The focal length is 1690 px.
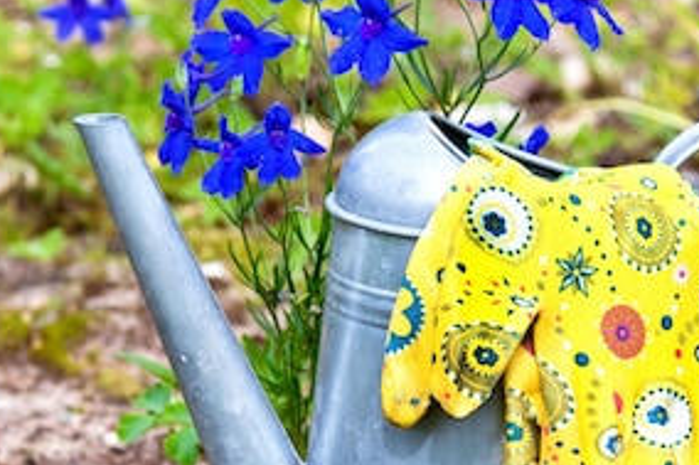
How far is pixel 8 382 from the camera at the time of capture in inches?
103

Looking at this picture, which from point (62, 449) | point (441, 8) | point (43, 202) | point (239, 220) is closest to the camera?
point (239, 220)

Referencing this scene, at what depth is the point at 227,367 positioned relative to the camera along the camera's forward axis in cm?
177

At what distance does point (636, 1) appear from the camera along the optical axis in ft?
12.8

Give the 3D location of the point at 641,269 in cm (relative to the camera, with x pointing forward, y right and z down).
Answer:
(160, 27, 4)

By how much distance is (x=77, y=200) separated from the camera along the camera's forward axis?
10.5 feet

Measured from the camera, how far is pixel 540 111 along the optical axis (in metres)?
3.50

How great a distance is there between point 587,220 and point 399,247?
173 mm

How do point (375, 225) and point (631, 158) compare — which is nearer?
point (375, 225)

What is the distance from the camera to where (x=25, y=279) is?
297 cm

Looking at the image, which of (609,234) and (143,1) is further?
(143,1)

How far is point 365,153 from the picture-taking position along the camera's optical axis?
5.41 ft

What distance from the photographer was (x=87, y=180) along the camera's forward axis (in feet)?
10.5

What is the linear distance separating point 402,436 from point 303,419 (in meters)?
0.35

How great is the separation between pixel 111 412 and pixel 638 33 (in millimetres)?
1688

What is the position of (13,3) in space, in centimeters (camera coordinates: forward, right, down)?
(388, -78, -53)

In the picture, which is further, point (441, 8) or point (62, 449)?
point (441, 8)

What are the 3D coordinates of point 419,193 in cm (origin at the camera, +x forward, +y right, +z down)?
(159, 6, -4)

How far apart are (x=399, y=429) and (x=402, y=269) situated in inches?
6.2

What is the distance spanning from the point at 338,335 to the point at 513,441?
20cm

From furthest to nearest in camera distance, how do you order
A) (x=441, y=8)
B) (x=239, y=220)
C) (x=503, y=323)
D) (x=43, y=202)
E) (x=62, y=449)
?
(x=441, y=8), (x=43, y=202), (x=62, y=449), (x=239, y=220), (x=503, y=323)

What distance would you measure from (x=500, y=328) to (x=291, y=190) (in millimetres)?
1374

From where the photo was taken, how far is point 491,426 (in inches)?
63.7
